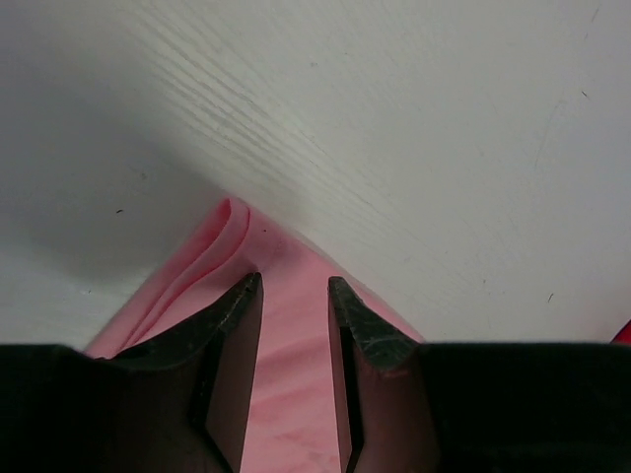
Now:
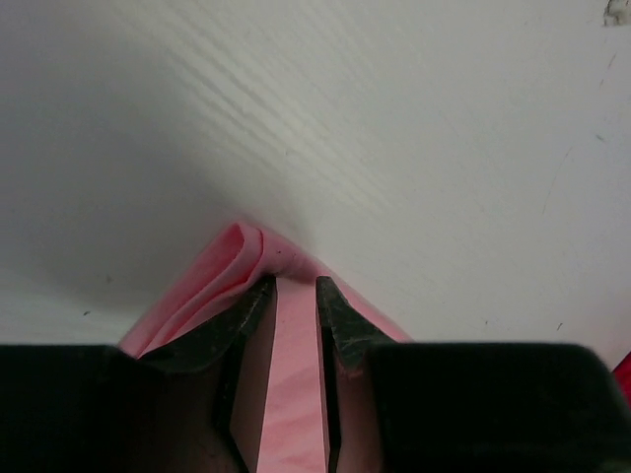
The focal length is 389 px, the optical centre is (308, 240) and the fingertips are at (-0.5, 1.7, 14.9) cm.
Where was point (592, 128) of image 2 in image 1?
[576, 84]
